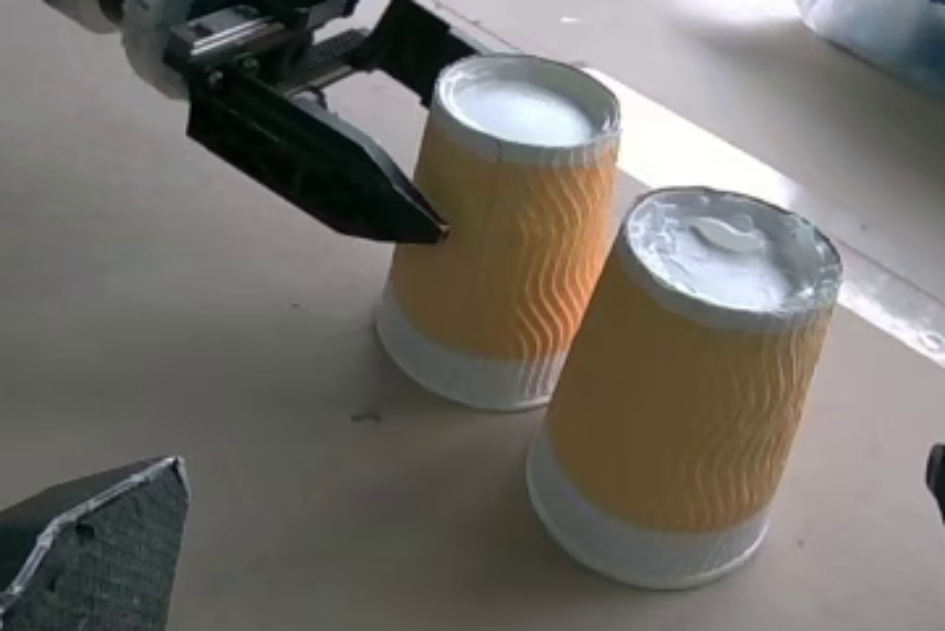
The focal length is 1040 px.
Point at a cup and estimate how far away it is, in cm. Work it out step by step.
Pixel: (480, 312)
Opposite edges: (460, 400), (548, 61)
Apparent size = √((548 − 460)² + (400 − 61)²) = 350 px
True size ≈ 10.3 cm
Distance = focal length × true size / apparent size = 1040 × 10.3 / 350 = 30.6 cm
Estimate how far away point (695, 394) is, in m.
0.25
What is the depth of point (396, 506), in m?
0.28
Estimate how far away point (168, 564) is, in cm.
9.6
